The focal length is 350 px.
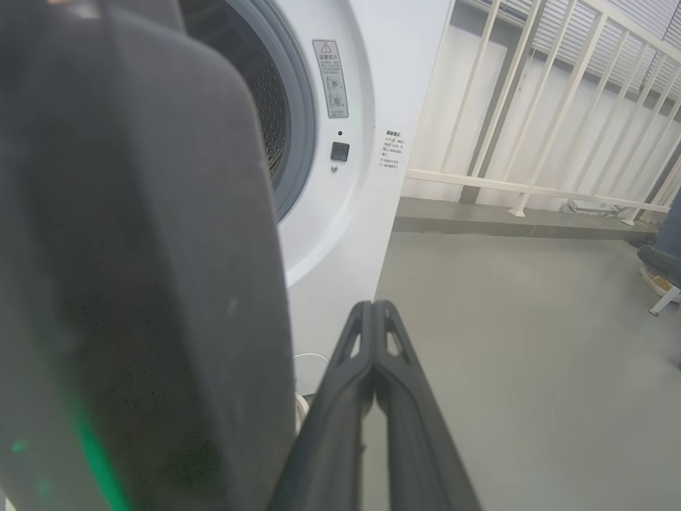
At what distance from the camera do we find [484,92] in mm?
1222

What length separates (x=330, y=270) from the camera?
1.622 feet

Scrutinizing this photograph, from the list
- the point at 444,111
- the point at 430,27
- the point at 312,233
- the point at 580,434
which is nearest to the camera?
the point at 430,27

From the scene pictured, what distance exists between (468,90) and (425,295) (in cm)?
77.3

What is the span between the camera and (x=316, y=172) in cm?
42.9

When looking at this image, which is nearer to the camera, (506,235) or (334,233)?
(334,233)

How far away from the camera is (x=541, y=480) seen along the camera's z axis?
55.3 centimetres

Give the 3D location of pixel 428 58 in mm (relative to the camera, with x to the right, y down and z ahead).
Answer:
(95, -214, 364)

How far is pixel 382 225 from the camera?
47.3 cm

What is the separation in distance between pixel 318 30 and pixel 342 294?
328mm

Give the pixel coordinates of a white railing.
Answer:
[552, 107]

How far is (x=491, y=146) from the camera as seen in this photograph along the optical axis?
1.33 metres

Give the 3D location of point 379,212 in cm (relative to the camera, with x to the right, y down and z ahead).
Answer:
(5.2, -5.8, 46.7)

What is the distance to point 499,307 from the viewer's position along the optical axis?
0.98 meters

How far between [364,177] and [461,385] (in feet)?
1.68

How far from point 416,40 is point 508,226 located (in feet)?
4.21

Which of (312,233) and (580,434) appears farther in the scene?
(580,434)

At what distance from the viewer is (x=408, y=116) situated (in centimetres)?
40.4
